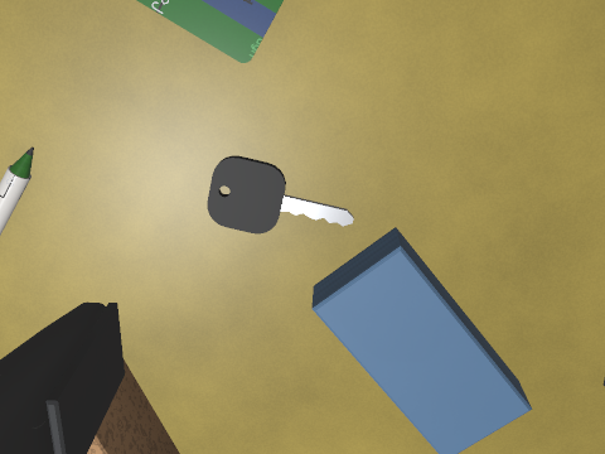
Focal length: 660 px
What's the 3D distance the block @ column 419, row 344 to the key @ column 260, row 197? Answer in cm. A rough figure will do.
7 cm

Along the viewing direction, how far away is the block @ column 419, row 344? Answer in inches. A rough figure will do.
9 in

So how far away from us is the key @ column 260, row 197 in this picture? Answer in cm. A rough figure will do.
23 cm

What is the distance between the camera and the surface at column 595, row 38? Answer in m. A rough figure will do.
0.21 m

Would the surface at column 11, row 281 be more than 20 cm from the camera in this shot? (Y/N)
Y

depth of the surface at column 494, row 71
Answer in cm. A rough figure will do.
21 cm

